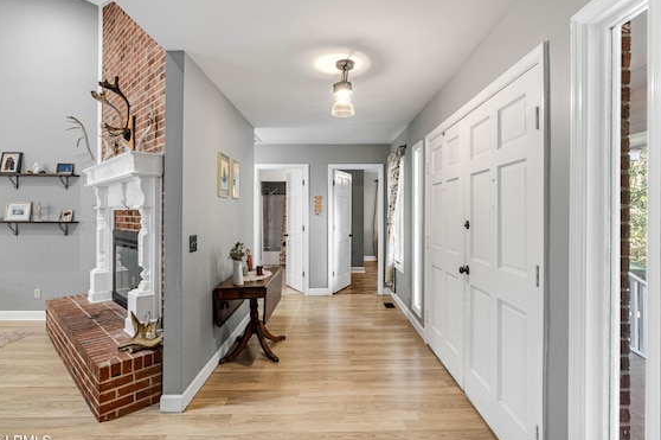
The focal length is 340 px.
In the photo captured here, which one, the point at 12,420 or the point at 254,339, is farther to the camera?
the point at 254,339

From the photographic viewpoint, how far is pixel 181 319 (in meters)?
2.25

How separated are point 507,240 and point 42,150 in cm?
496

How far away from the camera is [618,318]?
3.93ft

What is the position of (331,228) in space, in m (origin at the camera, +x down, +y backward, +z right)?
(0.12, -5.33, 0.02)

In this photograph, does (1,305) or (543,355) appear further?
(1,305)

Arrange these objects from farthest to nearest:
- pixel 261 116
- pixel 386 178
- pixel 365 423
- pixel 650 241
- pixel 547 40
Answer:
pixel 386 178 > pixel 261 116 > pixel 365 423 > pixel 547 40 > pixel 650 241

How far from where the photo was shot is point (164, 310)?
7.51ft

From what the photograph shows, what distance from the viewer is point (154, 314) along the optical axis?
2522 mm

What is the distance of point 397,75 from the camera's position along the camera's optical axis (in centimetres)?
259

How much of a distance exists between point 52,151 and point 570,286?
513cm

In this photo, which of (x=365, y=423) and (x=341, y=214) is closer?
(x=365, y=423)

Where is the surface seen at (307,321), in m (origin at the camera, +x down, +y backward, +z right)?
(1.19, -4.01, -0.27)

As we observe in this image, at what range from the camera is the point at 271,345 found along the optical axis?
332cm

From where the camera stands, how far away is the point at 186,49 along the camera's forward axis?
2.19 meters

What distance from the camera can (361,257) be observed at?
7.70 meters

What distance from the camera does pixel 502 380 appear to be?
1.85 metres

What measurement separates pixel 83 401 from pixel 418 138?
11.8 ft

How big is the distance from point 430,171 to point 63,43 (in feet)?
14.7

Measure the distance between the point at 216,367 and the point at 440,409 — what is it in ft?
5.80

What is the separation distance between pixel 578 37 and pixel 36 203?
17.1 feet

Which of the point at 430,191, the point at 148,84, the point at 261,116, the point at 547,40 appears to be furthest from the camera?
the point at 261,116

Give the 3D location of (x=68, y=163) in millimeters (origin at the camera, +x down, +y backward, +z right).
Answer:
(-679, -4065, -3100)
